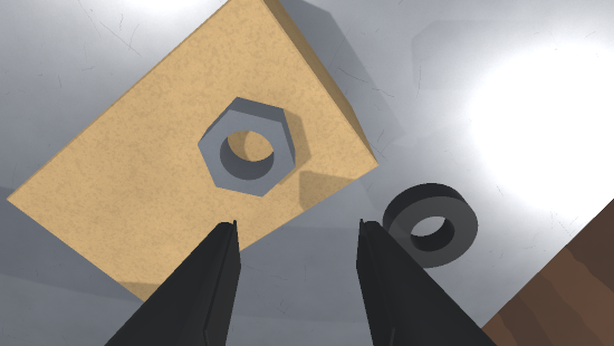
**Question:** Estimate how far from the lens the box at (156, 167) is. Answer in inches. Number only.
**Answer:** 5.9

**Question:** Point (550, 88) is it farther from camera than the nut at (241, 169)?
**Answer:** Yes.

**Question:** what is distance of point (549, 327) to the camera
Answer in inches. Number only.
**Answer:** 19.7

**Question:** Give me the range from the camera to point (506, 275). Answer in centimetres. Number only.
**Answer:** 30.5

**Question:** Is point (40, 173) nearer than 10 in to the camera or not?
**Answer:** Yes.

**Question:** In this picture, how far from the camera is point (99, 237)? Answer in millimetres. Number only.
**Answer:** 167

